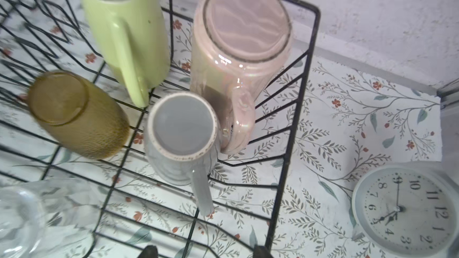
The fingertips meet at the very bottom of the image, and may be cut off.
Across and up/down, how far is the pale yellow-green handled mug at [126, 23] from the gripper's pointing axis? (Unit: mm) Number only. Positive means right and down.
[-68, -114]
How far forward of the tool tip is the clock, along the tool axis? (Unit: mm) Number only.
97
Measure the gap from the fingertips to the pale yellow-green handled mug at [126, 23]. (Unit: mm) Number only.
186
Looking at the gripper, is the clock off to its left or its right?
right
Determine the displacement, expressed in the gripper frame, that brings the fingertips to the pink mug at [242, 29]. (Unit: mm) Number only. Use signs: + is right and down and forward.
[+30, -106, +102]
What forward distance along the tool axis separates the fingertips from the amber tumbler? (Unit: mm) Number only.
92
